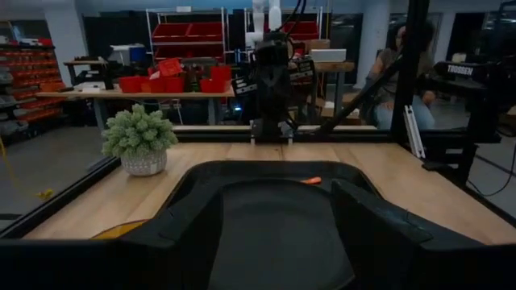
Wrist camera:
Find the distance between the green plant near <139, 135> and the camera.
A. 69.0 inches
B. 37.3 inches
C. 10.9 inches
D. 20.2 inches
D. 20.2 inches
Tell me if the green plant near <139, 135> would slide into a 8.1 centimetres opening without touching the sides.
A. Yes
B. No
B. No
